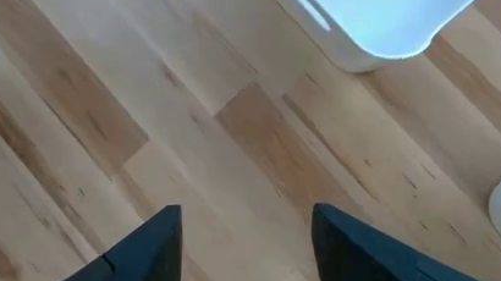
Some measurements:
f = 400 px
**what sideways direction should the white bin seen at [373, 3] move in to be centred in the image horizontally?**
Left

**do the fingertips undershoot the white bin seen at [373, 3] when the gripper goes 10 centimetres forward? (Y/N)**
Y

